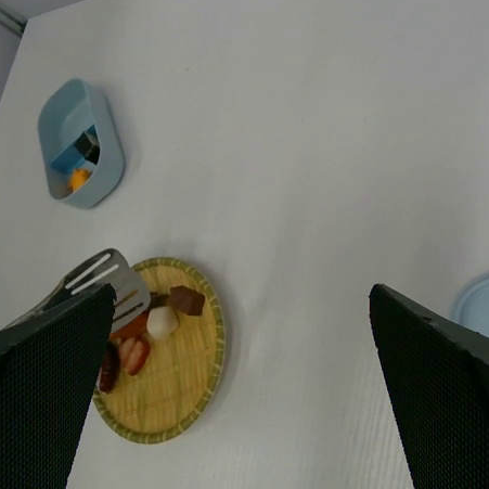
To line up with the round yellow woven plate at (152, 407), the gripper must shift left.
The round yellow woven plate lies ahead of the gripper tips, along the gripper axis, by 5.3 centimetres.
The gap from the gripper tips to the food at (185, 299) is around 26.9 centimetres.
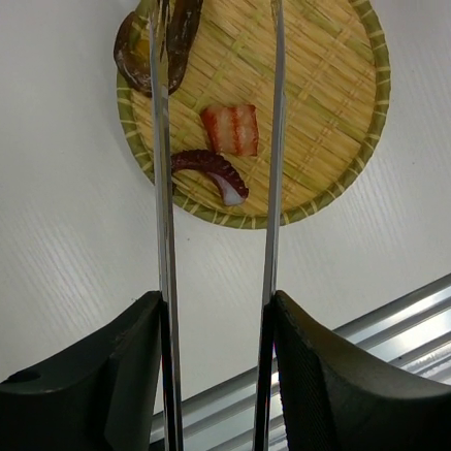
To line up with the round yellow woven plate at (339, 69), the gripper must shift right.
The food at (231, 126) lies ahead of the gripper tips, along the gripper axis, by 15.0 centimetres.
